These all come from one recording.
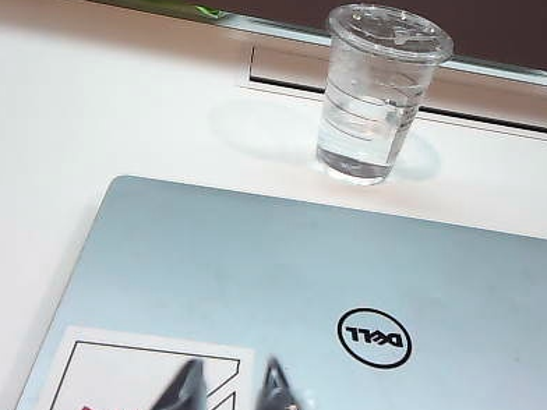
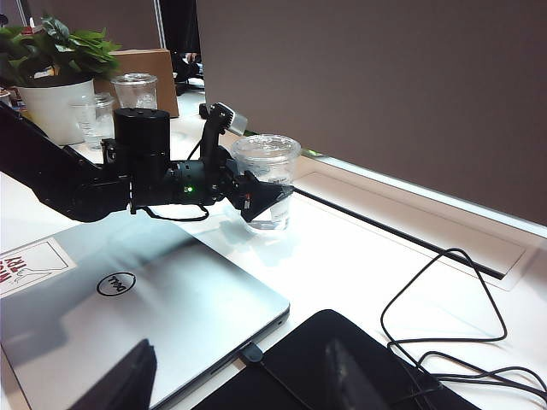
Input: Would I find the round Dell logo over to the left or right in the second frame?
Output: Left
